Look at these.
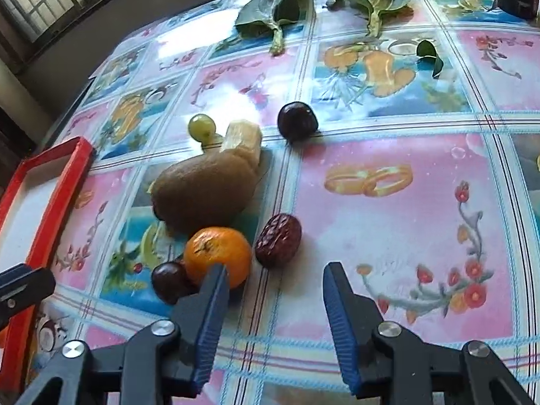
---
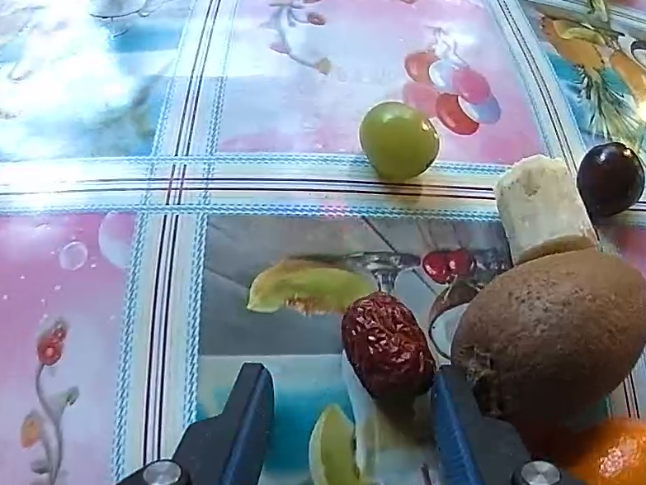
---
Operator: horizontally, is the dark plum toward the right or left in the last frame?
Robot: right
